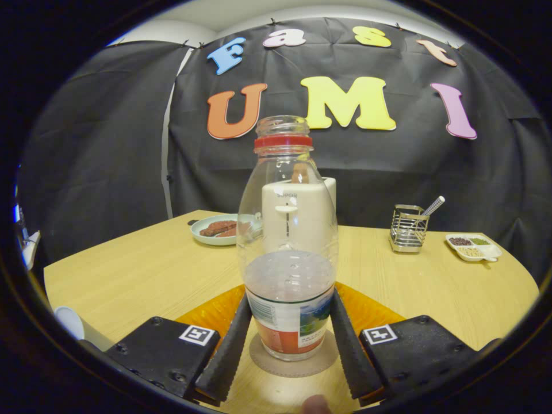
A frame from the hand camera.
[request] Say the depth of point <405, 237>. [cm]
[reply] Depth: 33.1cm.
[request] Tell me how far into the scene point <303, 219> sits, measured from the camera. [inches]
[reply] 3.6in from the camera.
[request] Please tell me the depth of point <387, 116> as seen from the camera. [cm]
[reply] Roughly 47.6cm.
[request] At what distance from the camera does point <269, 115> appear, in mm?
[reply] That's 651mm.
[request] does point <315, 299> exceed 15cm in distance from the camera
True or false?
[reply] False
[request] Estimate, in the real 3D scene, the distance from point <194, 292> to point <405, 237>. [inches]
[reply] It comes to 16.8in.
